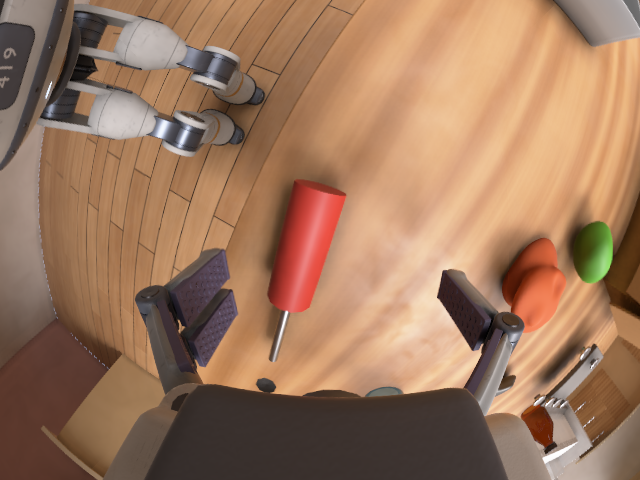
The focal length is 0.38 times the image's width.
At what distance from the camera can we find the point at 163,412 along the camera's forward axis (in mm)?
32

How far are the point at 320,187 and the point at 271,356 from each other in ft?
0.470

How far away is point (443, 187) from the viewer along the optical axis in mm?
147

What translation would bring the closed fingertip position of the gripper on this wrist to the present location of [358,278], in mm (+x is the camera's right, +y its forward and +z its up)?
(20, 44, -3)

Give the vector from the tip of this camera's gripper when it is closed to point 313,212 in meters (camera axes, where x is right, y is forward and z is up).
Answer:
(-0.012, -0.002, 0.040)

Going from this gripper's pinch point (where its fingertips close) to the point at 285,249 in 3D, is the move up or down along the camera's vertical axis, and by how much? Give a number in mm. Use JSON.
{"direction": "up", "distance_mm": 20}

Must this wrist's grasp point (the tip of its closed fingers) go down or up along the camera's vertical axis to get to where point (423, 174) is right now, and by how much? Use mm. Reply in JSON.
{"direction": "up", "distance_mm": 68}

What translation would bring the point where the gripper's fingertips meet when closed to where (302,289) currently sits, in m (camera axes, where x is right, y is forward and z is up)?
(-0.019, 0.017, -0.005)

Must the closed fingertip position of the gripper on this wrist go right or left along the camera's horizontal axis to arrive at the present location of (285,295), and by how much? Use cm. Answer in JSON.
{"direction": "left", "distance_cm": 3.0}

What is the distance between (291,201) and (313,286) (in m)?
0.056

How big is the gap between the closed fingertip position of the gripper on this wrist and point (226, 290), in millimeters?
63

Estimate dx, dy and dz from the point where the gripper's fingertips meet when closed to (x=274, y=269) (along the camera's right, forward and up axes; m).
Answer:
(-0.037, 0.021, 0.006)

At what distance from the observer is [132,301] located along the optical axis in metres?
1.194

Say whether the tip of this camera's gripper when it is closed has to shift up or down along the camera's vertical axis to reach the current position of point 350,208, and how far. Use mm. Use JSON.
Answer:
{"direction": "up", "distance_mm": 46}

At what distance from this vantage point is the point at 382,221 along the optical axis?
0.519ft

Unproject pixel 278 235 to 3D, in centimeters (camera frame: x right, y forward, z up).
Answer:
(-2.9, 16.7, 0.3)

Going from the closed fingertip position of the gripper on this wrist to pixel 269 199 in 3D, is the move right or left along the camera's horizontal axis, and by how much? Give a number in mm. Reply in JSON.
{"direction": "left", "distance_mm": 43}

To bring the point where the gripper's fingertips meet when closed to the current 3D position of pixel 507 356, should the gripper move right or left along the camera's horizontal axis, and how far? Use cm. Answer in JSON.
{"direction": "right", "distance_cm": 6.1}

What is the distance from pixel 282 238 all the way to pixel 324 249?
1.01 inches

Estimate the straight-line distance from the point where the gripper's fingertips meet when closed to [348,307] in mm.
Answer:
62
